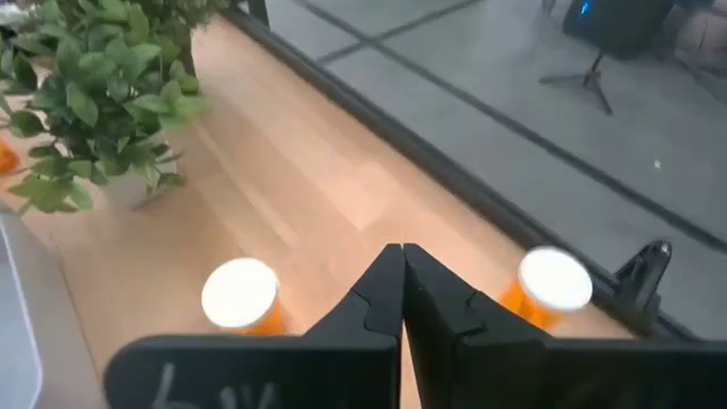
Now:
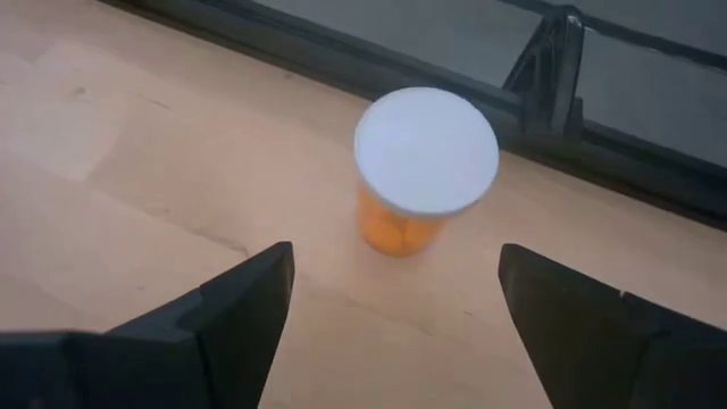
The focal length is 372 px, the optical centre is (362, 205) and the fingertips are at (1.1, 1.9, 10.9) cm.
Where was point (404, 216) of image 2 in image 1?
[535, 307]
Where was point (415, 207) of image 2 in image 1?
[545, 301]
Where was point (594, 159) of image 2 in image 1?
[663, 338]
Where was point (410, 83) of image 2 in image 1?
[547, 245]
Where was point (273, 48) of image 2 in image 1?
[475, 202]
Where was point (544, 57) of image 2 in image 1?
[642, 265]
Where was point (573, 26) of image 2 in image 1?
[663, 254]
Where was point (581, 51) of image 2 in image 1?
[664, 269]
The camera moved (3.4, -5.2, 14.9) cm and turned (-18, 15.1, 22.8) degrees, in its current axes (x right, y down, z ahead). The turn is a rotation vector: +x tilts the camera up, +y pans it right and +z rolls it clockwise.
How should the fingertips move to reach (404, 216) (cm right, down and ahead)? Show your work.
In image 1: (535, 307)
Lens distortion: small
Without the rotation = (535, 307) rotated by (18, -15.1, -22.8) degrees = (428, 137)
Shift in y = 137 − 216 = -79 px
Pixels from centre = 137 − 205 = -68 px
Depth = (focal length × move down − pixels from centre × move ahead) / shift = (372 × (-5.2) − (-68) × 14.9) / (-79) = (-1934.4 − (-1013.2)) / (-79) = -921.2 / (-79) = 11.7 cm
Right of the camera = (x − centre x) × depth / focal length = (404 − 362) × 11.7 / 372 = 1.3 cm
Down from the camera = (y − centre y) × depth / focal length = (216 − 205) × 11.7 / 372 = 0.3 cm
From the fingertips = (right, down, depth) − fingertips = (1.3, 0.3, 11.7) − (1.1, 1.9, 10.9) = (0.2, -1.6, 0.8) cm
Between the fingers? maybe
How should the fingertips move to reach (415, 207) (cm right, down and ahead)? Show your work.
In image 1: (545, 301)
Lens distortion: small
Without the rotation = (545, 301) rotated by (18, -15.1, -22.8) degrees = (434, 129)
Shift in y = 129 − 207 = -78 px
Pixels from centre = 129 − 205 = -76 px
Depth = (focal length × move down − pixels from centre × move ahead) / shift = (372 × (-5.2) − (-76) × 14.9) / (-78) = (-1934.4 − (-1132.4)) / (-78) = -802 / (-78) = 10.3 cm
Right of the camera = (x − centre x) × depth / focal length = (415 − 362) × 10.3 / 372 = 1.5 cm
Down from the camera = (y − centre y) × depth / focal length = (207 − 205) × 10.3 / 372 = 0.1 cm
From the fingertips = (right, down, depth) − fingertips = (1.5, 0.1, 10.3) − (1.1, 1.9, 10.9) = (0.4, -1.8, -0.6) cm
Between the fingers? no
